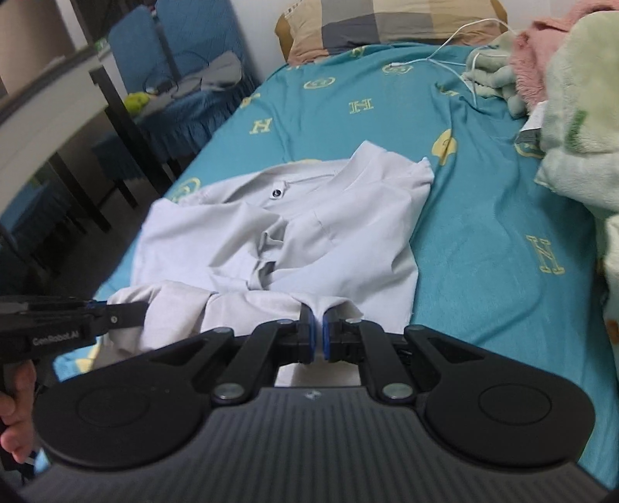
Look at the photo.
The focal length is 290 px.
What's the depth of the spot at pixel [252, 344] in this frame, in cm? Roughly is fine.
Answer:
8
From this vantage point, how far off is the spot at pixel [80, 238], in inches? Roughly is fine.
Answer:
54
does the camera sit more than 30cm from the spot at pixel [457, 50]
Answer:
Yes.
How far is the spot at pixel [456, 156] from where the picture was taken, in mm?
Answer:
316
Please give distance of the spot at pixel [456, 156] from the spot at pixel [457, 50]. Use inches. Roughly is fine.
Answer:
20
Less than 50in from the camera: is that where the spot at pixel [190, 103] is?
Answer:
Yes.
